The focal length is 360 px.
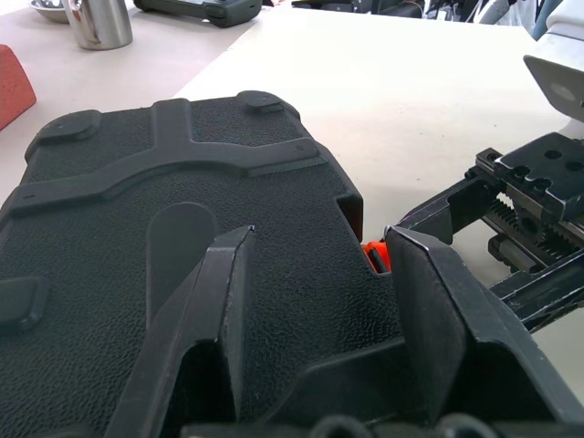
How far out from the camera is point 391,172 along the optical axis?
0.246m

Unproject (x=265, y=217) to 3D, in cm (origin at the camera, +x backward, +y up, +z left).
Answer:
(-12.3, 0.2, 0.9)

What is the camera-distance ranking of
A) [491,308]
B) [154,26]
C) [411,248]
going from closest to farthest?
[491,308] < [411,248] < [154,26]

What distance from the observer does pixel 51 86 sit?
0.333m

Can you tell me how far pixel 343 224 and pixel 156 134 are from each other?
0.090m

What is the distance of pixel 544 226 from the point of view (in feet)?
0.461

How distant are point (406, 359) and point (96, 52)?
1.535 ft

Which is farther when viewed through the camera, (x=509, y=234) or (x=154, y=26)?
(x=154, y=26)

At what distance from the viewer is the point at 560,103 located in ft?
0.448

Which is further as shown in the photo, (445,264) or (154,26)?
(154,26)

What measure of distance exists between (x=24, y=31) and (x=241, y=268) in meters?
0.544

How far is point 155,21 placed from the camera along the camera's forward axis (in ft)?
1.630

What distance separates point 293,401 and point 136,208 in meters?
0.082

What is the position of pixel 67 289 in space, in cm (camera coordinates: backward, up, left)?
(-10.1, -1.9, 6.3)

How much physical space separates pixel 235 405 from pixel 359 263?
0.054 metres

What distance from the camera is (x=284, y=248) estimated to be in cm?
11.4

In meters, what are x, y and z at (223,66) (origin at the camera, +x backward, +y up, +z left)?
(-0.382, 0.166, 0.073)

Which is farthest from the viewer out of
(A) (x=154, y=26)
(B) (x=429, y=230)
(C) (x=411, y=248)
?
(A) (x=154, y=26)

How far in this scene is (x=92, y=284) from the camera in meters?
0.102

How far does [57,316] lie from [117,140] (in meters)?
0.087

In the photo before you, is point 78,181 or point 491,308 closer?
point 491,308

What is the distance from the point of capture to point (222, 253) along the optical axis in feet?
0.284

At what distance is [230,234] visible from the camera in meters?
0.100
